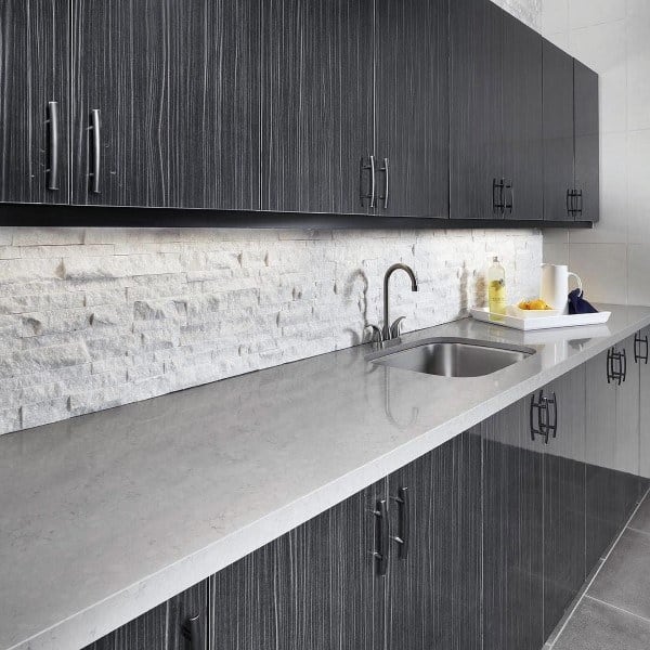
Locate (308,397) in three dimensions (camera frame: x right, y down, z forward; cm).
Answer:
(-4, 18, 159)

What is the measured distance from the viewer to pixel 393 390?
65.0 inches

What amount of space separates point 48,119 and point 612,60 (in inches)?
124

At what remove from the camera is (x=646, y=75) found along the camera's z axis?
125 inches

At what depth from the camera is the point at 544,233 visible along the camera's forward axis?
11.6 ft

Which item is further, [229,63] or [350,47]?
[350,47]

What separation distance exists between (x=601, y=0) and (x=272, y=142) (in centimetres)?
276

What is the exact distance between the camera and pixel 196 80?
1.28 m

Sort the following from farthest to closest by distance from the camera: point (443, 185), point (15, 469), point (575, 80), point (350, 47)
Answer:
point (575, 80), point (443, 185), point (350, 47), point (15, 469)

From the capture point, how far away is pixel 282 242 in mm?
1913

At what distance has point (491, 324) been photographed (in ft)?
8.97

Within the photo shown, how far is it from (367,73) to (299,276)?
2.07 ft

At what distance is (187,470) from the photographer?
1095mm

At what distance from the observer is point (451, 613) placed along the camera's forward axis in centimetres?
152

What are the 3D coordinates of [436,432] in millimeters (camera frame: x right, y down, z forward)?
(235, 228, 1324)

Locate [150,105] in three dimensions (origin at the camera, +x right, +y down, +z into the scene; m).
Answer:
(-0.34, -0.42, 1.20)

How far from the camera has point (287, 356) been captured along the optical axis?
1.96m

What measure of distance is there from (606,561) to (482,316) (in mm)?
1159

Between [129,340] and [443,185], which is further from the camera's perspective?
[443,185]

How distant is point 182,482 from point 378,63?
4.27 ft

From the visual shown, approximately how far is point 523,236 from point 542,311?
83cm

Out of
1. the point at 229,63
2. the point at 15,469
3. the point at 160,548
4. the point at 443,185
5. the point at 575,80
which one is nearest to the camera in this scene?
the point at 160,548

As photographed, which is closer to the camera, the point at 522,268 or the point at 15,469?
the point at 15,469
